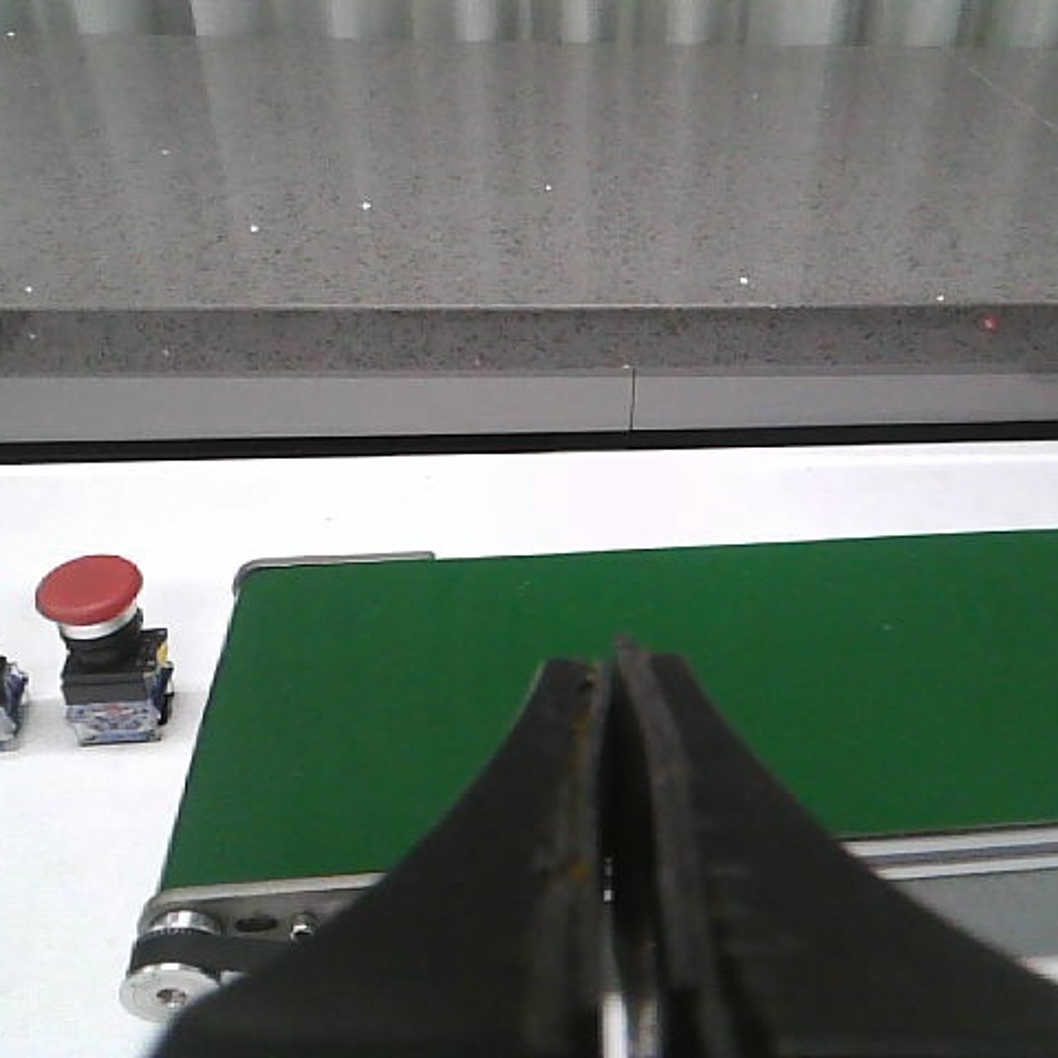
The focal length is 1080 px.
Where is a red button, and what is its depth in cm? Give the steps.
Location: (91, 589)
Opposite edges: (36, 590), (137, 590)
Span in the image = 137 - 36 = 101 px
Real span: about 3.7 cm
Depth = focal length * real span / span in the image = 1080 * 3.7 / 101 = 39.6 cm
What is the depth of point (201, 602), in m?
0.53
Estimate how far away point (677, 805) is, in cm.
8.2
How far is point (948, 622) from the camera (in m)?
0.42
